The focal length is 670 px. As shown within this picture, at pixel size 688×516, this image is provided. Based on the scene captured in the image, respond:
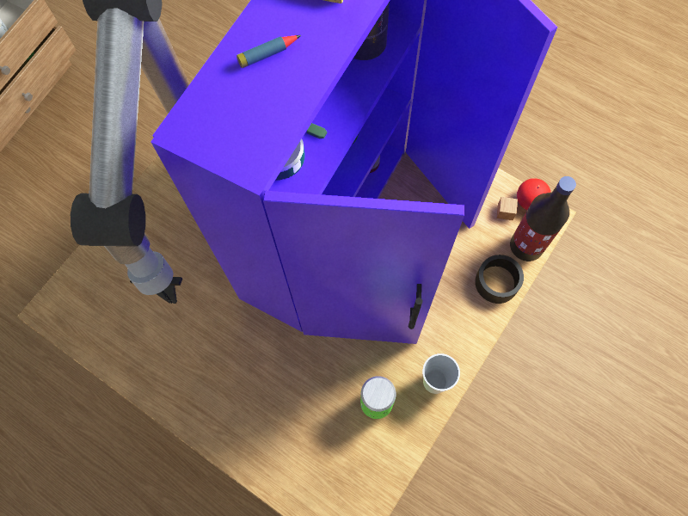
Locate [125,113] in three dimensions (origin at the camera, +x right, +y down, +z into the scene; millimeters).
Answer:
(-290, -192, 887)

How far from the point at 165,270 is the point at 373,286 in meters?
0.327

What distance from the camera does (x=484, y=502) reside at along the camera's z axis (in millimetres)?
1904

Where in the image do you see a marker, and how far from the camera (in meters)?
(265, 50), 0.848 meters

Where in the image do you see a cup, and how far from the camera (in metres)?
(440,373), 1.375 metres

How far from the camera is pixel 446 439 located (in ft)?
6.450

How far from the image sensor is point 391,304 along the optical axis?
114.3 cm

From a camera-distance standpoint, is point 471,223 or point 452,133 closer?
point 452,133

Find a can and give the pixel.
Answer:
(377, 397)

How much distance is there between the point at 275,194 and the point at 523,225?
28.41 inches

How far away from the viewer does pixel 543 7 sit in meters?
2.511

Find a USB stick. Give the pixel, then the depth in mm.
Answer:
(316, 131), 1062 mm

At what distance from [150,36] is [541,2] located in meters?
2.004

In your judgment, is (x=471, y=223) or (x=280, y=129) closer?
(x=280, y=129)

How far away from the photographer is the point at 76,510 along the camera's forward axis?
1.915 metres

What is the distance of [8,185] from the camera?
2286 millimetres

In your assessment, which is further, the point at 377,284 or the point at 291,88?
the point at 377,284

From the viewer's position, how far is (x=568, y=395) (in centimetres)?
200.5

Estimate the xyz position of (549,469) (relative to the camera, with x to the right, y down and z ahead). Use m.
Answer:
(0.598, 0.613, 1.932)

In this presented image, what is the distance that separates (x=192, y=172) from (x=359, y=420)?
70.5 cm

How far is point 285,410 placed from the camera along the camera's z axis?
1358 mm
